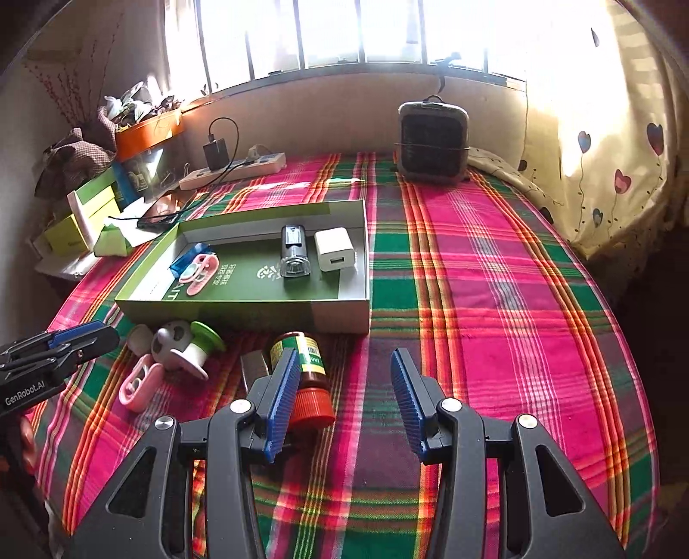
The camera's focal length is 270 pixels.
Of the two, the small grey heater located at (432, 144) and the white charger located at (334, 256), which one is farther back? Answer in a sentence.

The small grey heater is further away.

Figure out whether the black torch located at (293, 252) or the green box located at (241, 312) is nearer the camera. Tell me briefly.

Going with the green box.

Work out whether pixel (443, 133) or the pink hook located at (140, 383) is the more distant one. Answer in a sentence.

It's pixel (443, 133).

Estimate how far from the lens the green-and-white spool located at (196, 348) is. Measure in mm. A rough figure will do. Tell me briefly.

About 161mm.

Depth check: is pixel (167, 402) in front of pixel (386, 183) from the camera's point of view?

yes

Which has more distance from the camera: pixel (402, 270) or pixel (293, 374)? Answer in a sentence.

I think pixel (402, 270).

